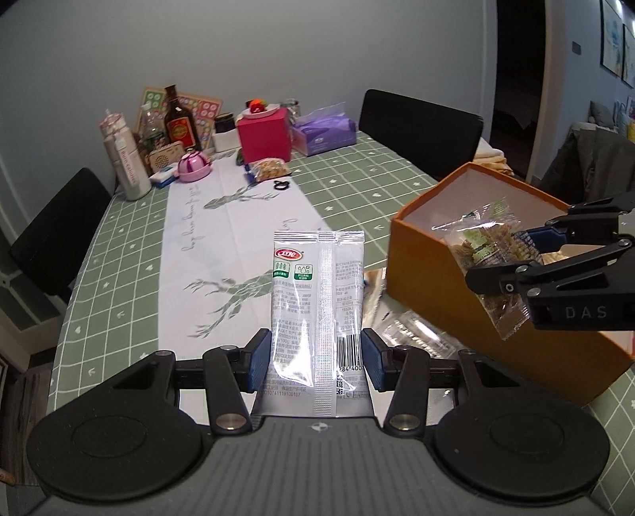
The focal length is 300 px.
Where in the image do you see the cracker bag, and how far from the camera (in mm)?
[485, 250], 166 mm

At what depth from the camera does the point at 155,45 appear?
593 millimetres

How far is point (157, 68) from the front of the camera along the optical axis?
64.4cm

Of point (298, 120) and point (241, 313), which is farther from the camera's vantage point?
point (298, 120)

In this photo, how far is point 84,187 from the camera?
2.041ft

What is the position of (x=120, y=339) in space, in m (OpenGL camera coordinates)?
(-0.284, -0.107, -0.346)

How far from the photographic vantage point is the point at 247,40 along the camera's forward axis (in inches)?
27.23

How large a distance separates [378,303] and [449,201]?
181mm

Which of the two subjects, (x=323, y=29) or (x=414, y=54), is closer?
(x=323, y=29)

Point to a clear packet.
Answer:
[412,334]

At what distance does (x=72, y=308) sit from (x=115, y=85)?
68.2cm

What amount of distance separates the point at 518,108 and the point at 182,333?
11.737 feet

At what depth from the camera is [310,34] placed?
0.741 m

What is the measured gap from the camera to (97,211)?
647mm

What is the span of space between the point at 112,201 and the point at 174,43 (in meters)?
0.505

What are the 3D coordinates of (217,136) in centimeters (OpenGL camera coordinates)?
(-30.4, 38.7, -79.7)

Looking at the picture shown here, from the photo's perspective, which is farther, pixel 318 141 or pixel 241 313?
pixel 318 141

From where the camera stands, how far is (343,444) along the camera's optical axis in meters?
0.054

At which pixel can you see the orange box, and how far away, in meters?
(428,269), 0.289 meters

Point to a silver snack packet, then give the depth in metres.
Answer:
(318, 293), 0.164 metres

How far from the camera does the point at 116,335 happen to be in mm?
352
